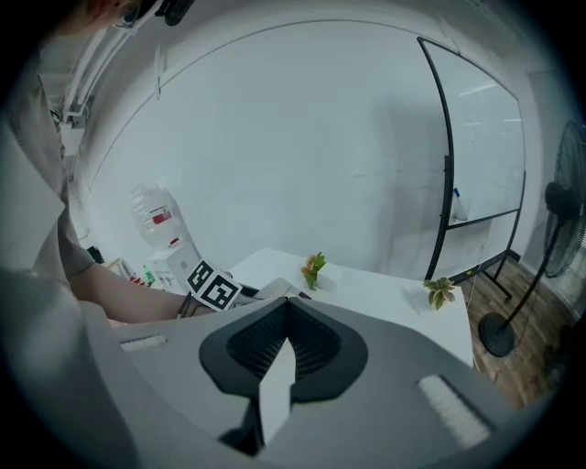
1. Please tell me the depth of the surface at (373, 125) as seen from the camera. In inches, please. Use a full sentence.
From where the picture was taken, the surface at (373, 125) is about 22.3 in away.
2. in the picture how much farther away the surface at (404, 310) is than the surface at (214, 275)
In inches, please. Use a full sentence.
Along the depth axis, the surface at (404, 310) lies beyond the surface at (214, 275) by 2.4 in.
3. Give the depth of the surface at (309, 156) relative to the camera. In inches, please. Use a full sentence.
From the lens, the surface at (309, 156) is about 26.6 in away.
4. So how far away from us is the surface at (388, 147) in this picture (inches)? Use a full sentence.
The photo places the surface at (388, 147) at a depth of 23.6 in.
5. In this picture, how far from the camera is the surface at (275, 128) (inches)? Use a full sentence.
The surface at (275, 128) has a depth from the camera of 25.0 in.
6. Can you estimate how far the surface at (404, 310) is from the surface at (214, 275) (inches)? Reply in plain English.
Straight-line distance, the surface at (214, 275) to the surface at (404, 310): 18.1 in.
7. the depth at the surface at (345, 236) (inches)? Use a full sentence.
The distance between the lens and the surface at (345, 236) is 32.8 in.
